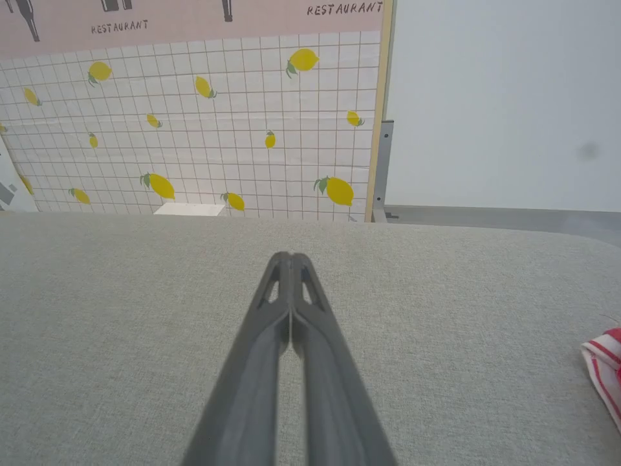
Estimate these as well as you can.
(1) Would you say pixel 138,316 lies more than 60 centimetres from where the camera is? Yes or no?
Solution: no
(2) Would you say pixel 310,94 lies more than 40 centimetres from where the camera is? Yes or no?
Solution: yes
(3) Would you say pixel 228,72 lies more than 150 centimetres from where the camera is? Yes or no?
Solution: no
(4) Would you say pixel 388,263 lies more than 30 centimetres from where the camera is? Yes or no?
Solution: yes
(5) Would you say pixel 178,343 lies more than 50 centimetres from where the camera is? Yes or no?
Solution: no
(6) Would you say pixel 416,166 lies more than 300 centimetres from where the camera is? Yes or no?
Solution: no
